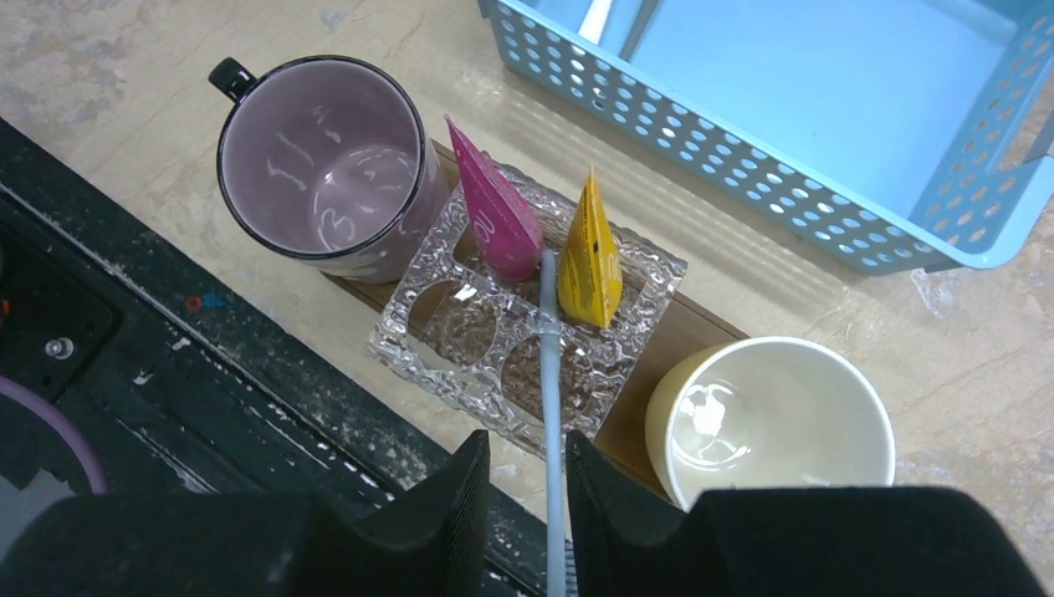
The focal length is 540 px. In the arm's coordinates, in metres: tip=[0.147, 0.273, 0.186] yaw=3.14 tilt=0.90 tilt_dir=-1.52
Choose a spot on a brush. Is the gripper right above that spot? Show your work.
Brush: at (548, 361)
Spot straight below the gripper: (540, 423)
Error right in the image ~ 0.004 m
Error up in the image ~ 0.025 m
Image right, in the arm's axes = (cos(yaw), sin(yaw)) = (cos(3.14), sin(3.14)) = (-1.000, 0.002)
Image up, in the arm's axes = (-sin(yaw), cos(yaw)) = (-0.002, -1.000)
Move = error right * image right + error up * image up = 0.004 * (-1.000, 0.002) + 0.025 * (-0.002, -1.000) = (-0.004, -0.025) m
New position = tip + move = (0.147, 0.273) + (-0.004, -0.025) = (0.143, 0.248) m
Length of the move = sqrt((-0.004)**2 + (-0.025)**2) = 0.025 m
Lined up (within 0.02 m)? 0.025 >= 0.02, so no
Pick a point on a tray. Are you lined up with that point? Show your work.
Tray: at (695, 326)
Spot straight below the gripper: (540, 423)
Error right in the image ~ 0.082 m
Error up in the image ~ 0.048 m
Image right, in the arm's axes = (cos(yaw), sin(yaw)) = (cos(3.14), sin(3.14)) = (-1.000, 0.002)
Image up, in the arm's axes = (-sin(yaw), cos(yaw)) = (-0.002, -1.000)
Move = error right * image right + error up * image up = 0.082 * (-1.000, 0.002) + 0.048 * (-0.002, -1.000) = (-0.082, -0.048) m
New position = tip + move = (0.147, 0.273) + (-0.082, -0.048) = (0.065, 0.225) m
Length of the move = sqrt((-0.082)**2 + (-0.048)**2) = 0.095 m
Lined up (within 0.02 m)? 0.095 >= 0.02, so no
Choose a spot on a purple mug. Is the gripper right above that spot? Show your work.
Purple mug: at (326, 162)
Spot straight below the gripper: (540, 423)
Error right in the image ~ -0.118 m
Error up in the image ~ 0.137 m
Image right, in the arm's axes = (cos(yaw), sin(yaw)) = (cos(3.14), sin(3.14)) = (-1.000, 0.002)
Image up, in the arm's axes = (-sin(yaw), cos(yaw)) = (-0.002, -1.000)
Move = error right * image right + error up * image up = -0.118 * (-1.000, 0.002) + 0.137 * (-0.002, -1.000) = (0.118, -0.137) m
New position = tip + move = (0.147, 0.273) + (0.118, -0.137) = (0.265, 0.136) m
Length of the move = sqrt(0.118**2 + (-0.137)**2) = 0.181 m
Lined up (within 0.02 m)? 0.181 >= 0.02, so no
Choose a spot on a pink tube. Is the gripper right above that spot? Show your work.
Pink tube: at (495, 219)
Spot straight below the gripper: (540, 423)
Error right in the image ~ -0.012 m
Error up in the image ~ 0.071 m
Image right, in the arm's axes = (cos(yaw), sin(yaw)) = (cos(3.14), sin(3.14)) = (-1.000, 0.002)
Image up, in the arm's axes = (-sin(yaw), cos(yaw)) = (-0.002, -1.000)
Move = error right * image right + error up * image up = -0.012 * (-1.000, 0.002) + 0.071 * (-0.002, -1.000) = (0.012, -0.071) m
New position = tip + move = (0.147, 0.273) + (0.012, -0.071) = (0.159, 0.202) m
Length of the move = sqrt(0.012**2 + (-0.071)**2) = 0.072 m
Lined up (within 0.02 m)? 0.072 >= 0.02, so no
